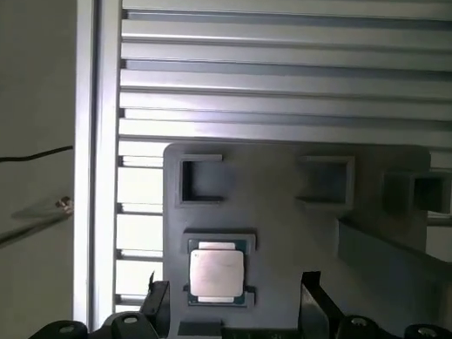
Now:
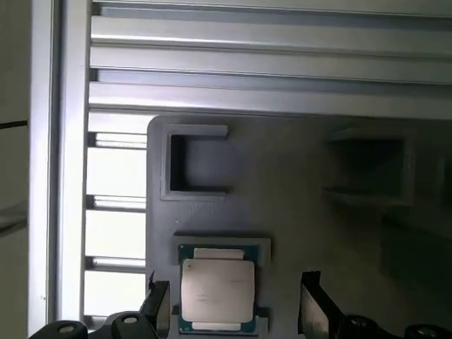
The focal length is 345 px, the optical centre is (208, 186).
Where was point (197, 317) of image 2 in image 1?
[201, 293]
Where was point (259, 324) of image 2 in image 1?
[247, 298]
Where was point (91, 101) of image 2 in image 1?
[120, 132]
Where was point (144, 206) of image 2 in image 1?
[161, 211]
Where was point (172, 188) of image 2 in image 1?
[183, 199]
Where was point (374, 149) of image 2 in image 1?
[331, 168]
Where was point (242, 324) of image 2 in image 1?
[235, 298]
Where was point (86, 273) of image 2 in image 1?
[117, 262]
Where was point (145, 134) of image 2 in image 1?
[161, 157]
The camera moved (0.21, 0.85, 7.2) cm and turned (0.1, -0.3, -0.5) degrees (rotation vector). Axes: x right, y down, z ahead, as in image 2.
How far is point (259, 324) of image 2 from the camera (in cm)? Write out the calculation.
In image 1: (247, 298)
Lens distortion: small
Without the rotation = (247, 298) rotated by (-0.1, 0.3, 0.5) degrees = (248, 299)
Disparity in y = 299 - 324 = -25 px
Pixels from centre = 299 - 186 = 113 px
Depth = (focal length * move down - pixels from centre * move ahead) / disparity = (345 * 0.85 - 113 * 7.2) / (-25) = (293.25 - 813.6) / (-25) = -520.35 / (-25) = 20.8 cm
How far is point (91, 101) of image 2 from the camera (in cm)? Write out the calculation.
In image 1: (120, 132)
Lens distortion: small
Without the rotation = (120, 132) rotated by (-0.1, 0.3, 0.5) degrees = (122, 132)
Disparity in x = 122 - 91 = 31 px
Pixels from centre = 122 - 208 = -86 px
Depth = (focal length * move right - pixels from centre * move ahead) / disparity = (345 * 0.21 - (-86) * 7.2) / 31 = (72.45 - (-619.2)) / 31 = 691.65 / 31 = 22.3 cm
